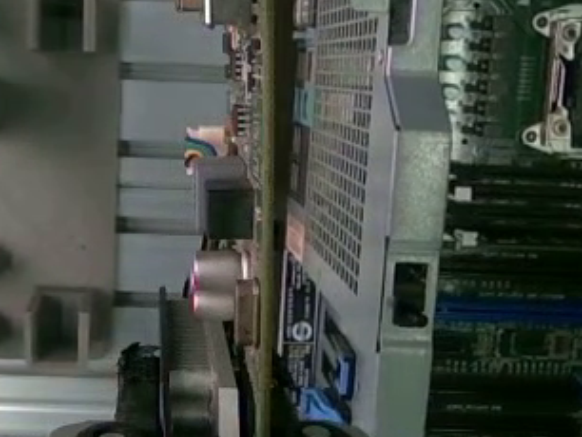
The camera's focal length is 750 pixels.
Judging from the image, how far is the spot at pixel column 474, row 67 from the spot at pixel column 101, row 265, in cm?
About 21 centimetres.

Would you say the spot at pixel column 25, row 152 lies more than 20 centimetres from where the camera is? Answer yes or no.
Yes.

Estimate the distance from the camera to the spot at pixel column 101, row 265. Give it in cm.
About 38 centimetres.

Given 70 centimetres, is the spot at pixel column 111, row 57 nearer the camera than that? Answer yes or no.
Yes.

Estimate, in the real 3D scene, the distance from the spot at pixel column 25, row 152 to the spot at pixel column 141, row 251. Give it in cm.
About 8 centimetres.

